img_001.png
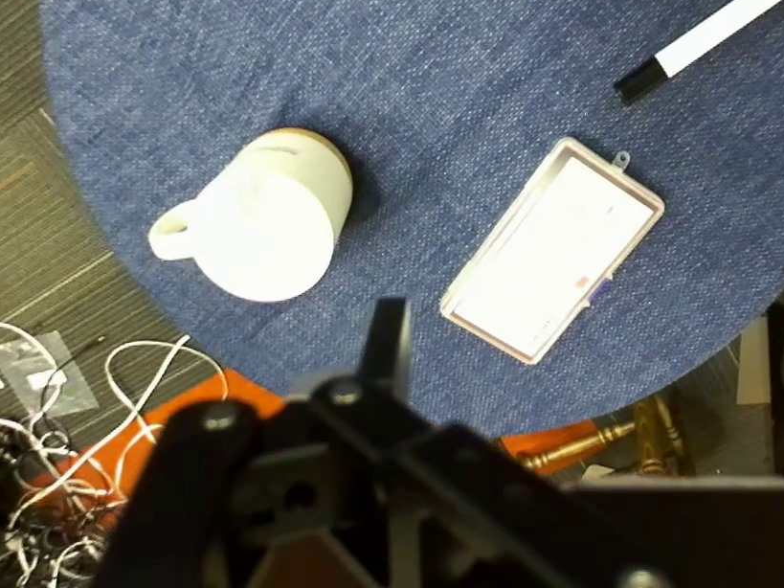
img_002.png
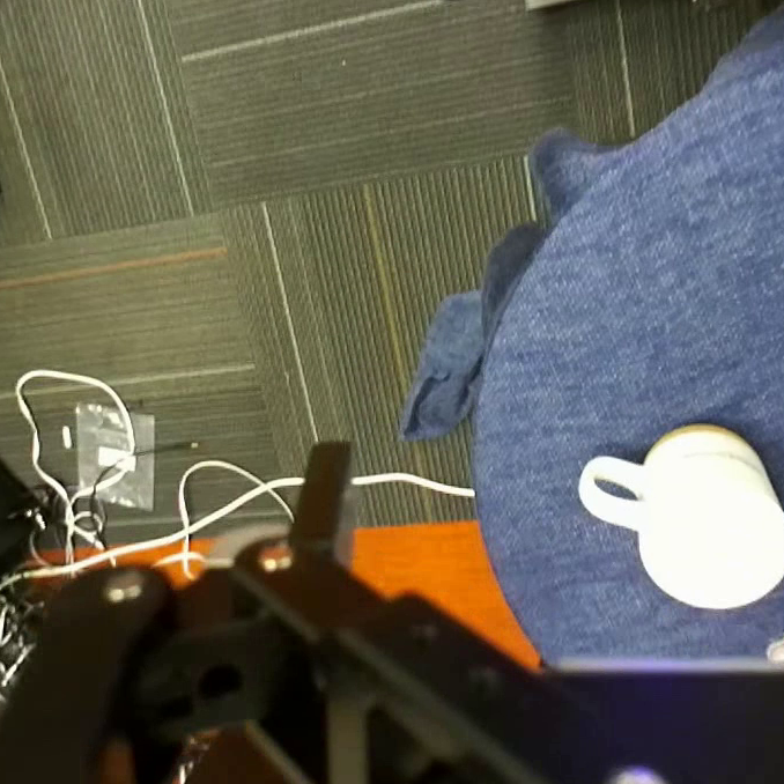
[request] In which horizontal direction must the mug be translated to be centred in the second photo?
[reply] Left
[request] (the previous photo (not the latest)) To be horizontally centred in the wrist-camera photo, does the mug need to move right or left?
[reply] Right
